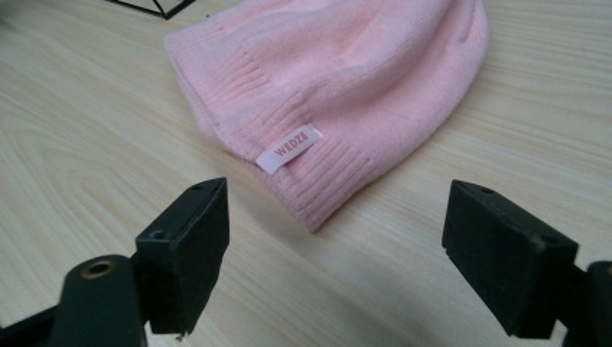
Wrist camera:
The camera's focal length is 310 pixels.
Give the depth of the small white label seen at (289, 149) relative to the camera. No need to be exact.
15 centimetres or so.

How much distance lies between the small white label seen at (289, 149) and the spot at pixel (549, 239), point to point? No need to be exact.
Close to 10 centimetres.

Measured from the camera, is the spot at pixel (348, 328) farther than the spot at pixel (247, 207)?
no

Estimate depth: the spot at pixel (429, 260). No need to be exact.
Depth: 14 centimetres.

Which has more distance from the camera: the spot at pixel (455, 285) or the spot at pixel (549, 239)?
I think the spot at pixel (455, 285).

